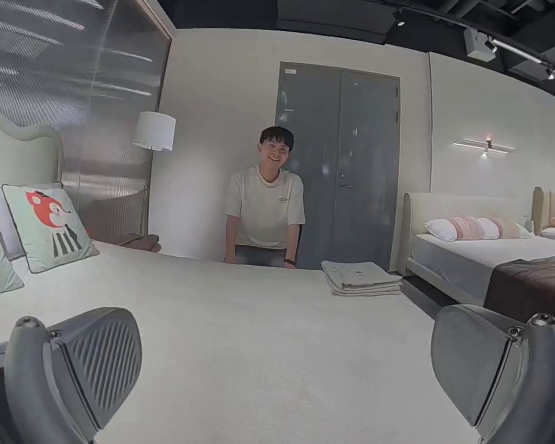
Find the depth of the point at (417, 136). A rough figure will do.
Along the camera's viewing axis, the point at (417, 136) is 279 centimetres out.
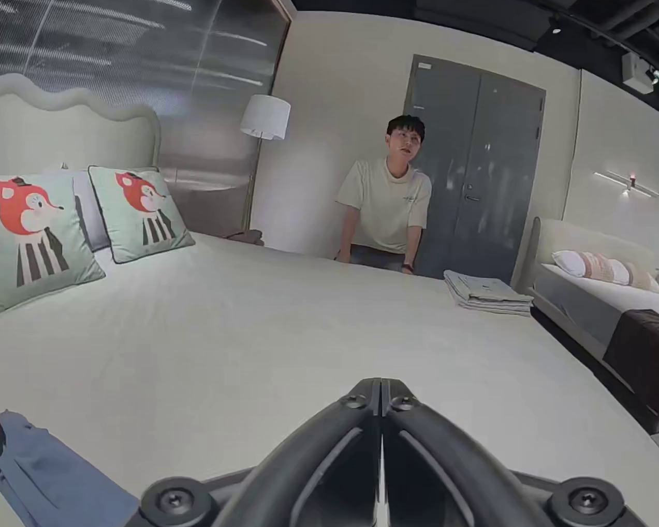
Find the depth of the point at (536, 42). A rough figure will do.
Along the camera's viewing axis, the point at (536, 42) is 185 centimetres out.
